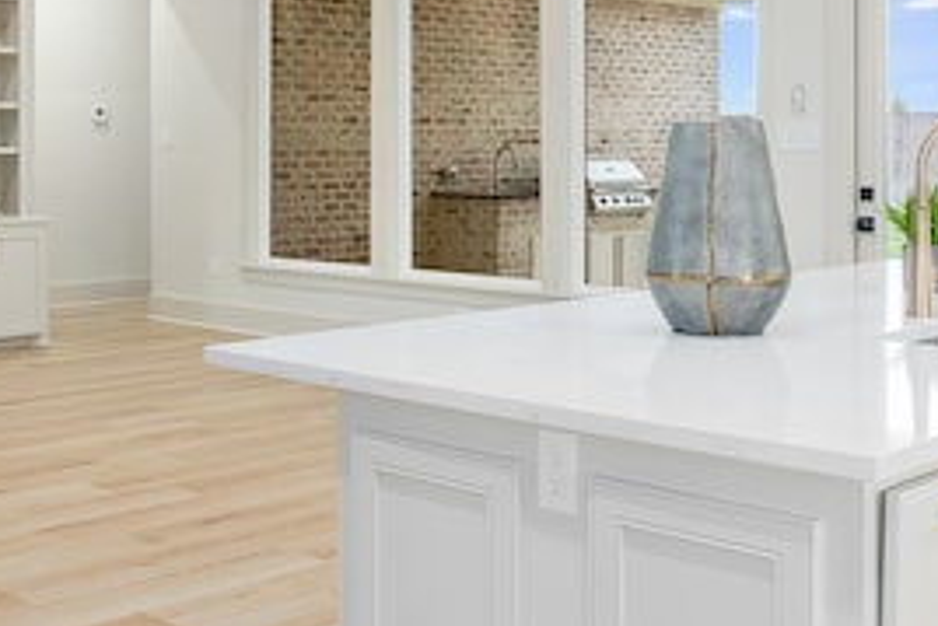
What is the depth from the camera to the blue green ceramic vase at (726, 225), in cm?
226.4
